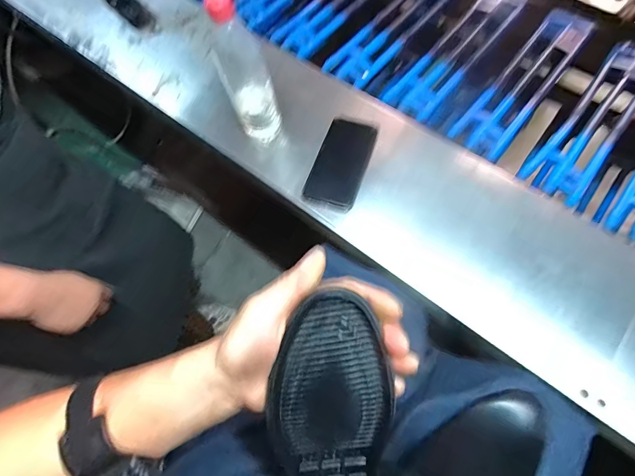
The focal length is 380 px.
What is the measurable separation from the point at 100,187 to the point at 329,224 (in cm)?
45.1

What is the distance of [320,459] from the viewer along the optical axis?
0.317 meters

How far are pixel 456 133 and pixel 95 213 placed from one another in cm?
63.7

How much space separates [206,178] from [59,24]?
0.684m

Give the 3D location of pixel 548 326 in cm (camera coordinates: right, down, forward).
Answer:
(30.2, 11.5, 47.5)

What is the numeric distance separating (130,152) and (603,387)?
1957 millimetres

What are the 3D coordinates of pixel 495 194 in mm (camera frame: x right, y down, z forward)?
(267, -65, 553)

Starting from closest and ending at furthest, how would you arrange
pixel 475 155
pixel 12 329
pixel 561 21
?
pixel 475 155 < pixel 561 21 < pixel 12 329

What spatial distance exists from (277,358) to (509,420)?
0.160m

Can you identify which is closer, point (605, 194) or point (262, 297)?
point (262, 297)

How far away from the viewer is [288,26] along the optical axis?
2.764ft

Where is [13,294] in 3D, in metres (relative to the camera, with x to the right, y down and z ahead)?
(-0.369, 0.069, 0.503)

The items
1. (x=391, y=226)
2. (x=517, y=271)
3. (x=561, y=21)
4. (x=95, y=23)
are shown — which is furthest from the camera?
(x=95, y=23)

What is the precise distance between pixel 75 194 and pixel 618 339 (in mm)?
811

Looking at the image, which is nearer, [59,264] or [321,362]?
[321,362]

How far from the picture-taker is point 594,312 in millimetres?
475

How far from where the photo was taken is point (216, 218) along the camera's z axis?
60.57 inches

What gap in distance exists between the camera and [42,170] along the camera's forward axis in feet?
1.887

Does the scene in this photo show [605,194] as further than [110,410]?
Yes

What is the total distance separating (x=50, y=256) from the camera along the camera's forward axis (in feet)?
1.954

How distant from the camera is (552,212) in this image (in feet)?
1.708

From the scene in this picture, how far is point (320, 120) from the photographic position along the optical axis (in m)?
0.695

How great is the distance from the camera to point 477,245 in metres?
0.528
